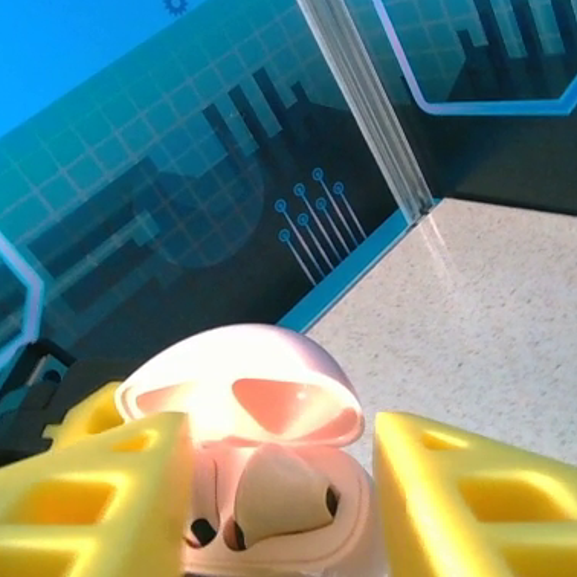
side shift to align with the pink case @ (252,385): 0.005 meters left
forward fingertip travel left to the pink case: 0.014 meters
